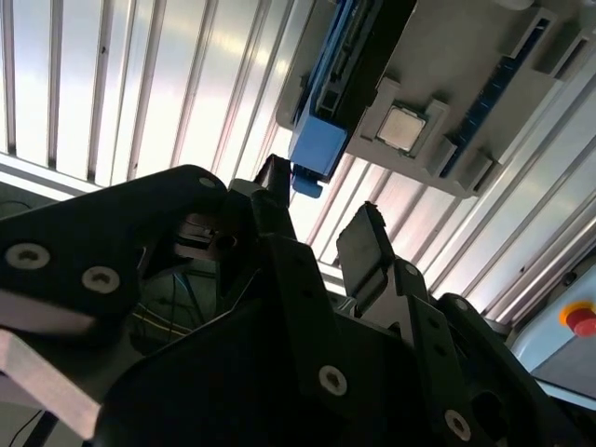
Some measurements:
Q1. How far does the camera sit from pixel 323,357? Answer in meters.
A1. 0.067 meters

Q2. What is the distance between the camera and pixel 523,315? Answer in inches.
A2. 17.8 inches

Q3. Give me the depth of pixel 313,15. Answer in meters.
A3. 0.294 meters

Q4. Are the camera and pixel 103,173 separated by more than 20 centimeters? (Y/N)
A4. Y

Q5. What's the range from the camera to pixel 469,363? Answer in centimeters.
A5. 10.0 centimeters

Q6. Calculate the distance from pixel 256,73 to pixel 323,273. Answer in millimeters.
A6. 228 millimeters

